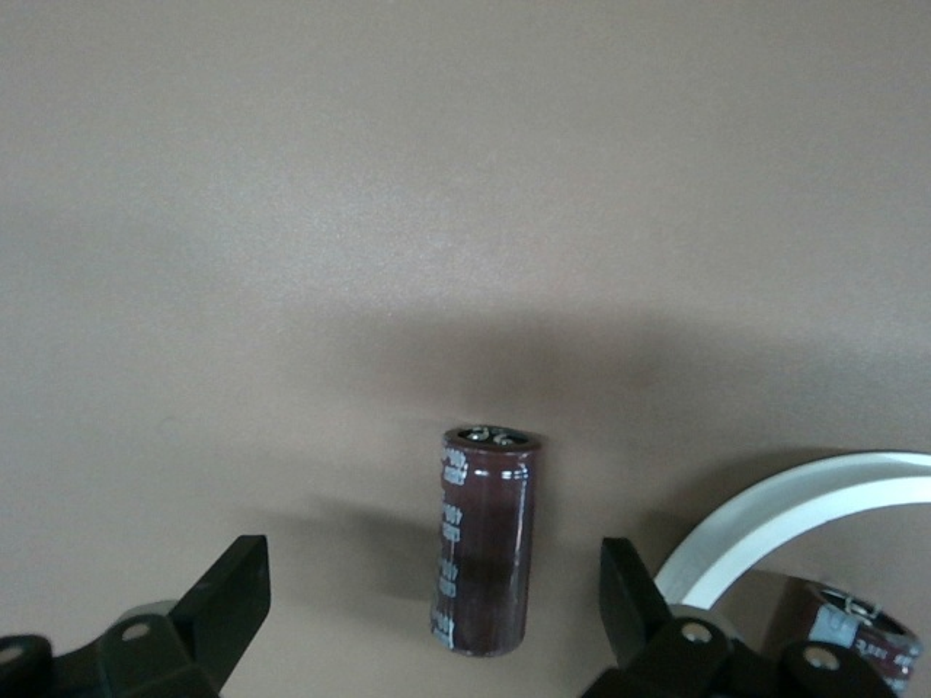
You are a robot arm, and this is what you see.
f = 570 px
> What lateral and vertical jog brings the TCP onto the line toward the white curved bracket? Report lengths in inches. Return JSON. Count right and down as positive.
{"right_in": 4.2, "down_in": -0.9}
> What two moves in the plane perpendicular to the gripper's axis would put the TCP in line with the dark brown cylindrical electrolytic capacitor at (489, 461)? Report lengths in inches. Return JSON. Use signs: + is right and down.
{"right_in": 0.6, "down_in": -1.3}
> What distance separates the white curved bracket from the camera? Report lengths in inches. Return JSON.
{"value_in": 6.3}
